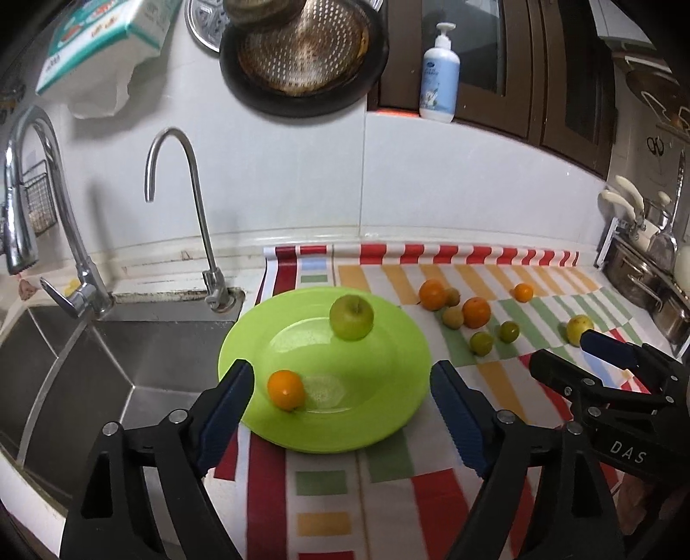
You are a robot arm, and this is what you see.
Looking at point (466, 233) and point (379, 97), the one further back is point (466, 233).
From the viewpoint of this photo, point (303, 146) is 13.5 inches away.
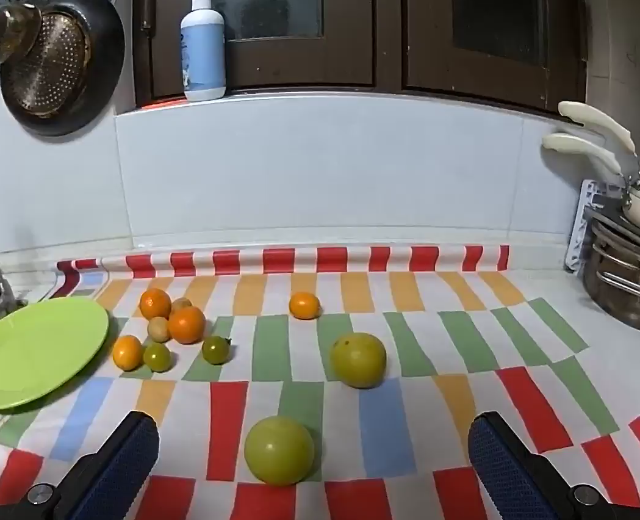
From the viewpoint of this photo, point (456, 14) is 18.8 inches away.
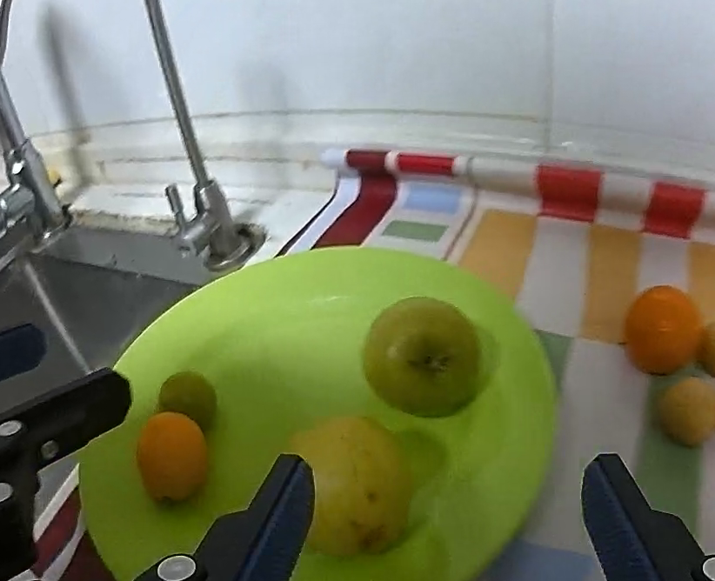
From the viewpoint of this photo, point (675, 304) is 8.3 inches away.
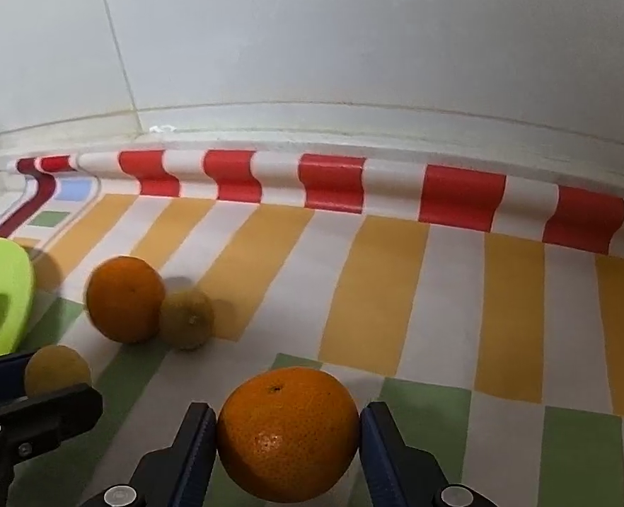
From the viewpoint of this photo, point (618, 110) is 7.5 inches away.
